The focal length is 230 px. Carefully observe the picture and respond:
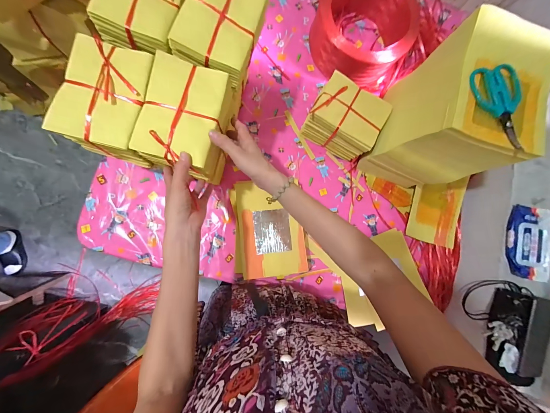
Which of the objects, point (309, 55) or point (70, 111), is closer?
point (70, 111)

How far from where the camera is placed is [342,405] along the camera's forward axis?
0.198m

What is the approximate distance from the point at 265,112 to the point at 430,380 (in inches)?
25.38

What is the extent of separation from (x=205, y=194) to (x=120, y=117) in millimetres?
180

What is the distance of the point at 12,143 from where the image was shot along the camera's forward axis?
4.217ft

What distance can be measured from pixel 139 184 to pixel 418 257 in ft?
2.565

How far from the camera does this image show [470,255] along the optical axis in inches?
24.38

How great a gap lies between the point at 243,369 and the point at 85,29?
0.711 m

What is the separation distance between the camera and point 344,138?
0.567 m

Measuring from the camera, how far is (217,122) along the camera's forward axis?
1.287 ft

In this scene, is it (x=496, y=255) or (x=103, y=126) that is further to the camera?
(x=496, y=255)

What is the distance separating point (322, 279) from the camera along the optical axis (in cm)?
63.4

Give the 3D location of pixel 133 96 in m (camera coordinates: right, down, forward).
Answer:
(-0.231, -0.180, 0.383)

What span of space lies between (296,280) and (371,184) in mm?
343

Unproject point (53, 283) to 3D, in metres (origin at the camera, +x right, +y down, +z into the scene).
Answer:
(-1.078, 0.374, 1.140)

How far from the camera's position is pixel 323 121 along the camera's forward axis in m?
0.548

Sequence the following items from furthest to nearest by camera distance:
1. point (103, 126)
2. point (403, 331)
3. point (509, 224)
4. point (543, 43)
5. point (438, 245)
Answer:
point (438, 245)
point (509, 224)
point (543, 43)
point (103, 126)
point (403, 331)

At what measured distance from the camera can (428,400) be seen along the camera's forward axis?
0.213m

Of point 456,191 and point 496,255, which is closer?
point 496,255

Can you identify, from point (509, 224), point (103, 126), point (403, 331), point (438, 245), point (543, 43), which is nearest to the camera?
point (403, 331)

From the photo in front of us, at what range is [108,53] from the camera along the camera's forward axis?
37.4 cm

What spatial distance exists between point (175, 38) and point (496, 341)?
84.9 centimetres

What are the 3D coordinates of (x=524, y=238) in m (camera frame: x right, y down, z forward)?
(0.580, 0.074, 0.545)
